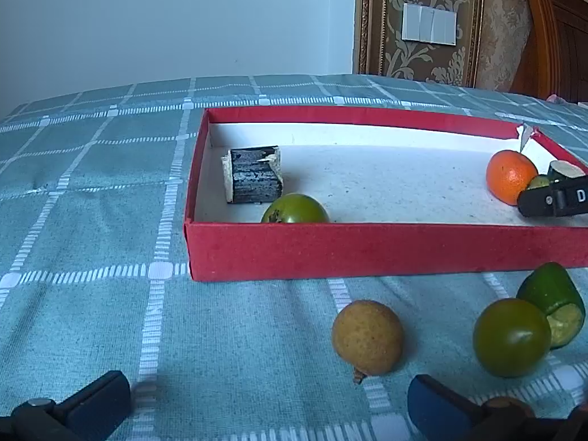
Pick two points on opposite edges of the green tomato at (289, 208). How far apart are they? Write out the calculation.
Real size ≈ 2.7 cm
Endpoints: (267, 208), (322, 208)
Size in the image = 322 − 267 = 55 px
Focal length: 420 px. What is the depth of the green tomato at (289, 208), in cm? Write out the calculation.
Distance = focal length × real size / size in the image = 420 × 2.7 / 55 = 20.6 cm
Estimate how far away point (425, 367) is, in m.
0.17
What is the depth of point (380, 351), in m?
0.15
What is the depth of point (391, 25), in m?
0.78
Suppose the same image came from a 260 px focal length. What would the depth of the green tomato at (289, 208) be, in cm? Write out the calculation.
Distance = focal length × real size / size in the image = 260 × 2.7 / 55 = 12.8 cm
